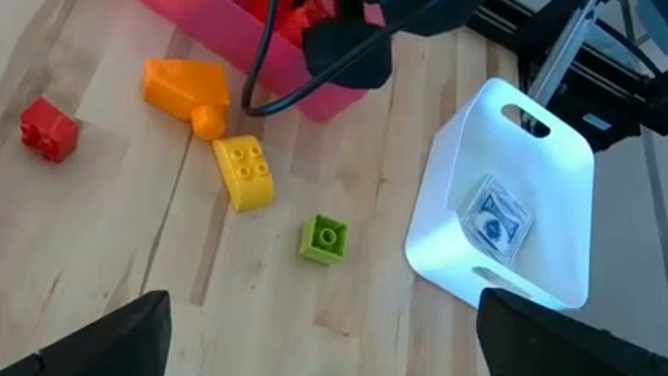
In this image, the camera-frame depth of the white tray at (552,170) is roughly 53.8 cm.
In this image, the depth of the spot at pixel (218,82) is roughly 39.9 cm.
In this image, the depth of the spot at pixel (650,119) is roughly 76.6 cm.
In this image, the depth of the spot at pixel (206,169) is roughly 39.6 cm.
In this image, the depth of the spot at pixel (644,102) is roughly 76.2 cm.
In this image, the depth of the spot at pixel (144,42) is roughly 41.7 cm.
